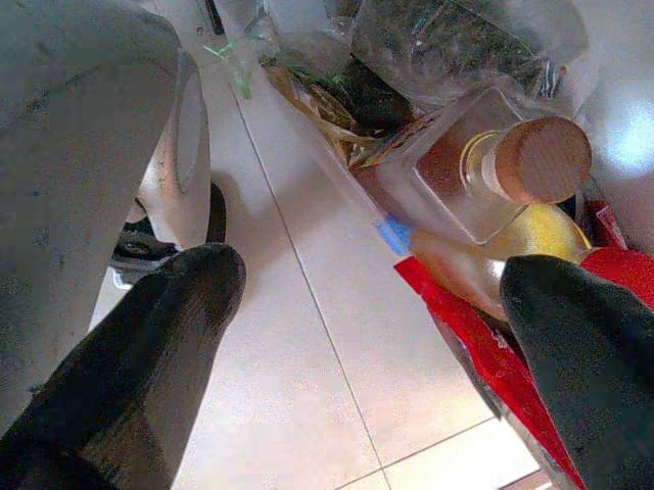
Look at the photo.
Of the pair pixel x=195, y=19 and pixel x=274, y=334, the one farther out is pixel x=274, y=334.
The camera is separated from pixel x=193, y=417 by 8 centimeters.
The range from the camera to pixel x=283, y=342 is 61 centimeters.
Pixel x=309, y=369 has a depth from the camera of 62 centimeters.
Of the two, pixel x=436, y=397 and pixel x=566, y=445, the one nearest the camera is pixel x=566, y=445.
